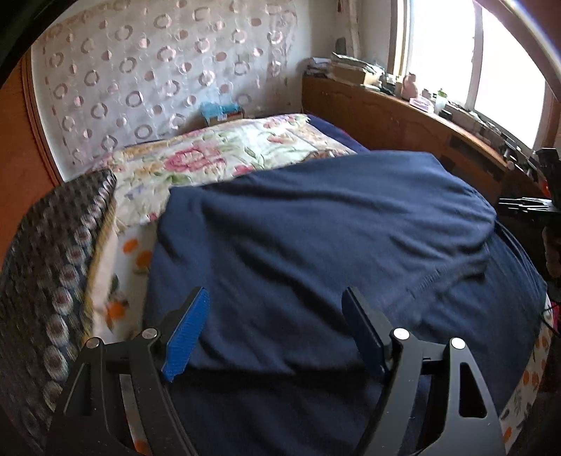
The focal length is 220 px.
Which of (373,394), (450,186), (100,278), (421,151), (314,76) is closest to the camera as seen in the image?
(373,394)

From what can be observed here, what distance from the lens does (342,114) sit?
1.482m

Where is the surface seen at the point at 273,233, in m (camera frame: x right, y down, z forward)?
(-0.001, -0.004, 0.208)

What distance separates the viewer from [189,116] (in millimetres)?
1507

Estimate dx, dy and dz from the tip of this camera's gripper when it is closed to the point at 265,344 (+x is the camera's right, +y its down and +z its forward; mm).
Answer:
(-6, 39, 8)

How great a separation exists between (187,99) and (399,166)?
5.708 ft

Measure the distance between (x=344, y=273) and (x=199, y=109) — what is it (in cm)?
185.5

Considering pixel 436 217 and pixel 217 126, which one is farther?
pixel 217 126

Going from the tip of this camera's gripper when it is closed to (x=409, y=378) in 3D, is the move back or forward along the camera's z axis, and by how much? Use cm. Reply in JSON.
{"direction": "back", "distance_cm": 8.4}

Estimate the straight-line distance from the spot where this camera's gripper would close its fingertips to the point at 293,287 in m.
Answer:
0.039

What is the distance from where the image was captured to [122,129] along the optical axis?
50.14 inches

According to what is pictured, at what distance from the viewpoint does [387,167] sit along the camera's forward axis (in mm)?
311

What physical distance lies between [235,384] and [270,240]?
12.8cm

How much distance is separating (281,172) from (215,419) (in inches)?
10.94

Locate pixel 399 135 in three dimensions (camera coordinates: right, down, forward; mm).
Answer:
(820, -673, 1140)

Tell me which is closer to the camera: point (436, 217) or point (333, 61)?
point (436, 217)

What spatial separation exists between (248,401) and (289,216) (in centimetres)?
17.6

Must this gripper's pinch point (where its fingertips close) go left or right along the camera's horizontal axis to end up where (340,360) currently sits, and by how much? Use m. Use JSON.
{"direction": "right", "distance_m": 0.045}

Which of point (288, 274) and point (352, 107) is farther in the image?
point (352, 107)

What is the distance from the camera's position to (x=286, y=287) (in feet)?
0.548

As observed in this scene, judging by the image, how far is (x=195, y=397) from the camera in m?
0.107

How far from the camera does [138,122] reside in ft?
4.301

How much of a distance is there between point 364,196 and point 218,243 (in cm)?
18.6

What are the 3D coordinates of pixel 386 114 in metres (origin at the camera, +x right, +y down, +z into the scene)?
(0.749, -0.833, 1.151)

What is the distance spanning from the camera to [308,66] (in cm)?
158.0

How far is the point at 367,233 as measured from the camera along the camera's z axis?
21.9 cm

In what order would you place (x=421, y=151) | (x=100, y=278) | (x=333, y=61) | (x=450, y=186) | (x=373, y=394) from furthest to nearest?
(x=333, y=61) > (x=421, y=151) > (x=450, y=186) > (x=100, y=278) > (x=373, y=394)
